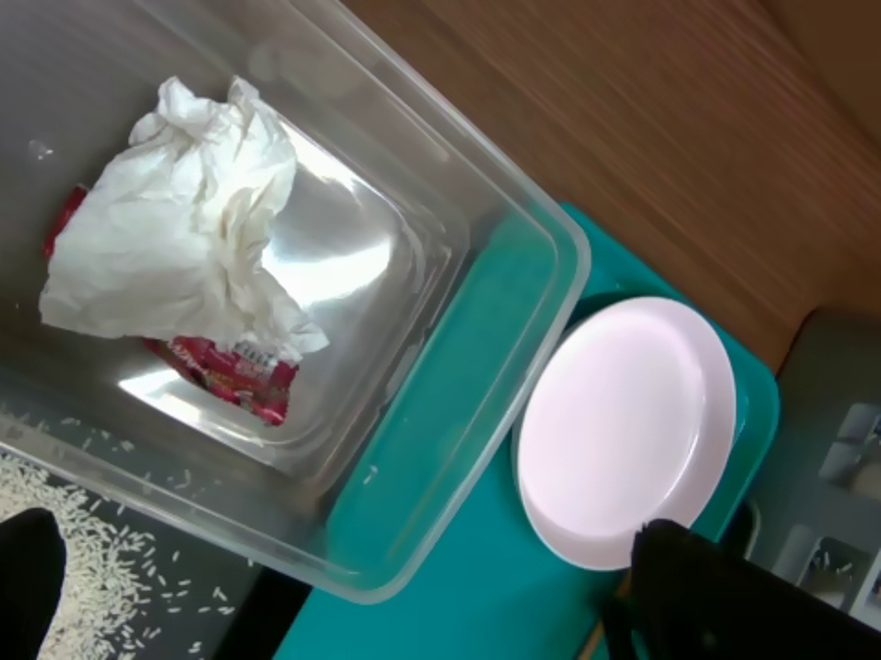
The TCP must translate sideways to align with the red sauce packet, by 2 in to the left.
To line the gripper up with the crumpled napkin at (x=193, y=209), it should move 3 in to the left and 0 in up.
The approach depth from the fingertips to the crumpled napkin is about 7 in.
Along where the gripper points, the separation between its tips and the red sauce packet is 7 in.
